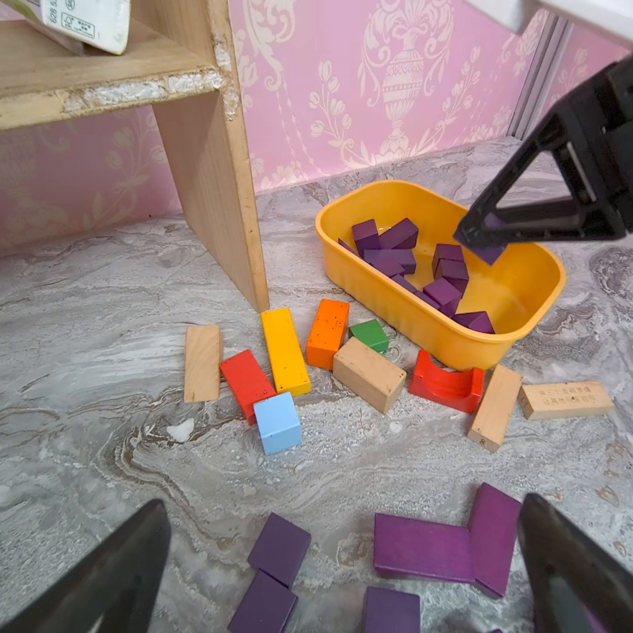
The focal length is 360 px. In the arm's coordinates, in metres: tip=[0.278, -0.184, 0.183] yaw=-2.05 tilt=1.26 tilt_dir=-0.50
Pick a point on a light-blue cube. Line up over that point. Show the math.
Light-blue cube: at (277, 416)
Where the gripper would land: (326, 615)
Error right in the picture ≈ -0.042 m
Error up in the picture ≈ 0.108 m
Picture right, in the arm's axes = (cos(yaw), sin(yaw)) = (cos(-2.05), sin(-2.05)) = (-0.461, -0.887)
Picture up, in the arm's axes = (-sin(yaw), cos(yaw)) = (0.887, -0.461)
Move = error right · picture right + error up · picture up = -0.042 · (-0.461, -0.887) + 0.108 · (0.887, -0.461) = (0.115, -0.013) m
Goal = tip + move = (0.278, -0.184) + (0.115, -0.013) = (0.393, -0.197) m
Distance to move = √(0.115² + (-0.013)²) = 0.116 m
Already lined up (within 0.02 m)? 0.116 ≥ 0.02, so no
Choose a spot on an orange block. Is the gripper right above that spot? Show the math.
Orange block: at (326, 339)
Where the gripper would land: (326, 615)
Error right in the picture ≈ -0.007 m
Error up in the picture ≈ 0.181 m
Picture right, in the arm's axes = (cos(yaw), sin(yaw)) = (cos(-2.05), sin(-2.05)) = (-0.461, -0.887)
Picture up, in the arm's axes = (-sin(yaw), cos(yaw)) = (0.887, -0.461)
Move = error right · picture right + error up · picture up = -0.007 · (-0.461, -0.887) + 0.181 · (0.887, -0.461) = (0.164, -0.077) m
Goal = tip + move = (0.278, -0.184) + (0.164, -0.077) = (0.442, -0.261) m
Distance to move = √(0.164² + (-0.077)²) = 0.181 m
Lined up (within 0.02 m)? 0.181 ≥ 0.02, so no
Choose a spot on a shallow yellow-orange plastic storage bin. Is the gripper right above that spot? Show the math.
Shallow yellow-orange plastic storage bin: at (512, 288)
Where the gripper would land: (326, 615)
Error right in the picture ≈ 0.203 m
Error up in the picture ≈ 0.272 m
Picture right, in the arm's axes = (cos(yaw), sin(yaw)) = (cos(-2.05), sin(-2.05)) = (-0.461, -0.887)
Picture up, in the arm's axes = (-sin(yaw), cos(yaw)) = (0.887, -0.461)
Move = error right · picture right + error up · picture up = 0.203 · (-0.461, -0.887) + 0.272 · (0.887, -0.461) = (0.148, -0.305) m
Goal = tip + move = (0.278, -0.184) + (0.148, -0.305) = (0.426, -0.489) m
Distance to move = √(0.148² + (-0.305)²) = 0.339 m
Lined up (within 0.02 m)? 0.339 ≥ 0.02, so no
